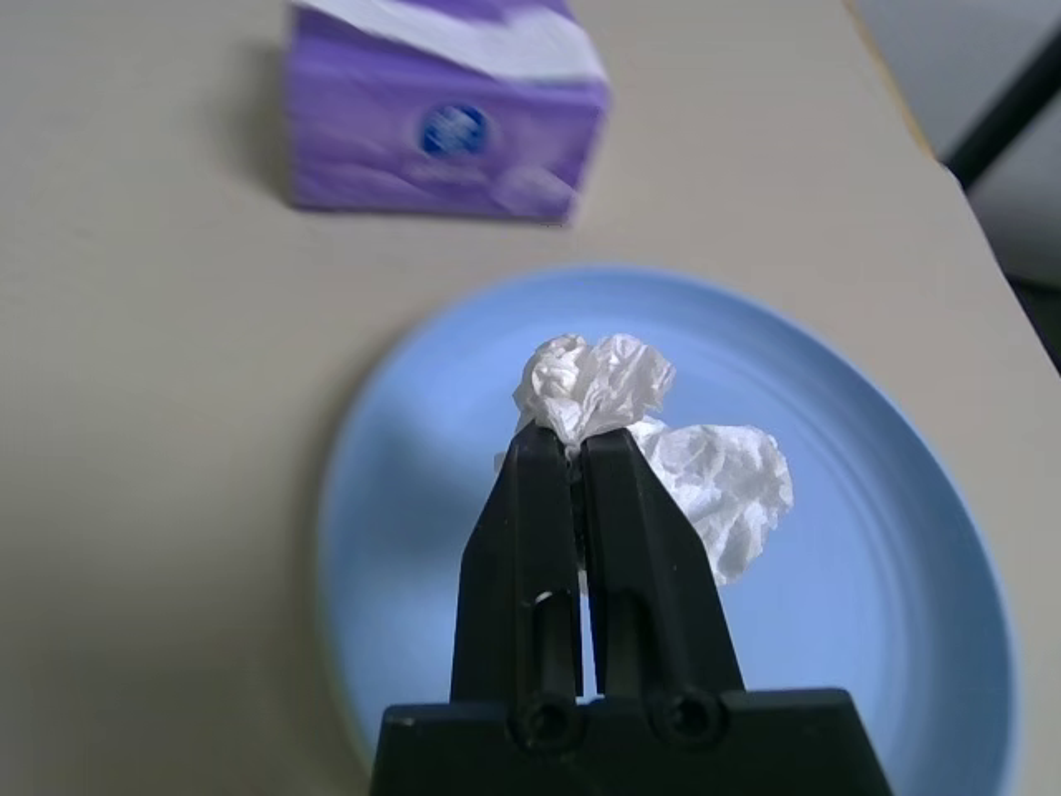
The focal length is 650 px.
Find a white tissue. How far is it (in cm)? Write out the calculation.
Pixel: (726, 476)
Opposite edges: (537, 349), (770, 530)
Apparent size = √((770 − 537)² + (530 − 349)²) = 295 px
Actual size ≈ 6.0 cm
Distance = focal length × actual size / apparent size = 650 × 6.0 / 295 = 13.2 cm
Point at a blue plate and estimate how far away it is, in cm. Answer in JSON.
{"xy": [871, 597], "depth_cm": 21.6}
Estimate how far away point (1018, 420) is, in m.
0.30
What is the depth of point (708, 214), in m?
0.33
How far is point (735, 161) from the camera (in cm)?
36.8
